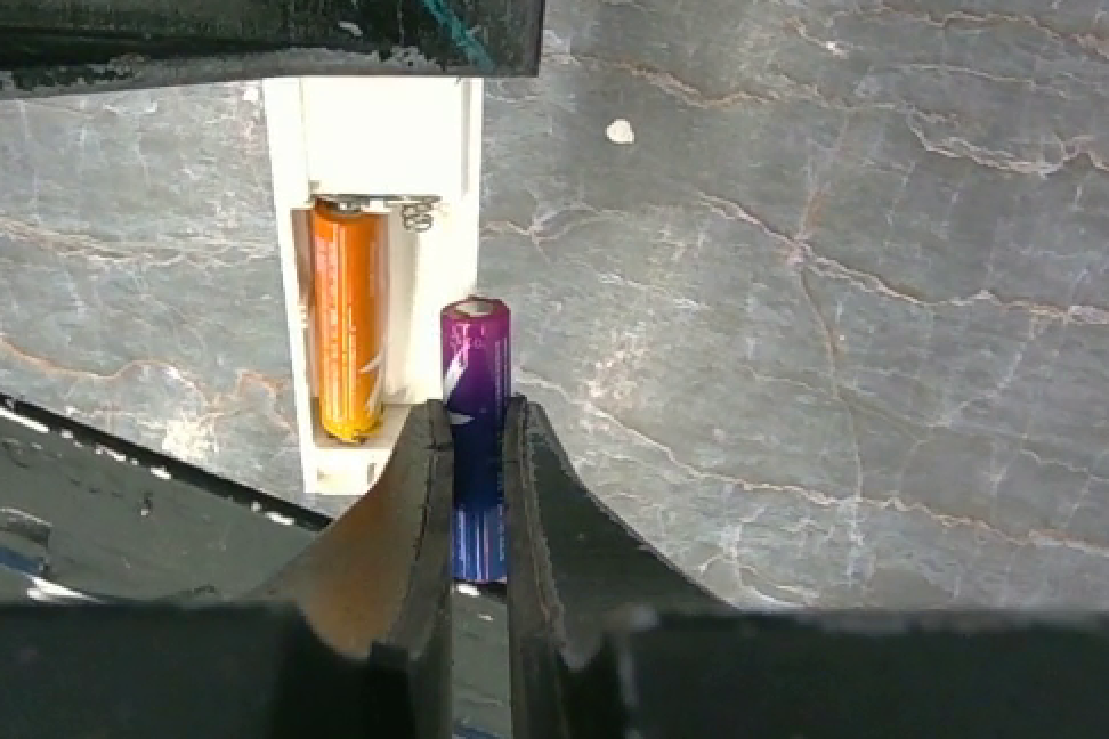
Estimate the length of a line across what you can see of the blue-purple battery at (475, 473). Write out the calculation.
True size ~ 3.9 cm
Endpoints: (475, 297), (475, 582)
Apparent size = 582 - 297 = 285 px
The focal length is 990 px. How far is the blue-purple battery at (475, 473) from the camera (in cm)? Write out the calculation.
Depth = focal length * true size / apparent size = 990 * 3.9 / 285 = 13.5 cm
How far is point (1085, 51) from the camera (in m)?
0.23
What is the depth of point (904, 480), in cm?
28.4
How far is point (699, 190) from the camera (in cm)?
25.7
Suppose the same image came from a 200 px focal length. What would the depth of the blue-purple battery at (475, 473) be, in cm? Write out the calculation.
Depth = focal length * true size / apparent size = 200 * 3.9 / 285 = 2.7 cm
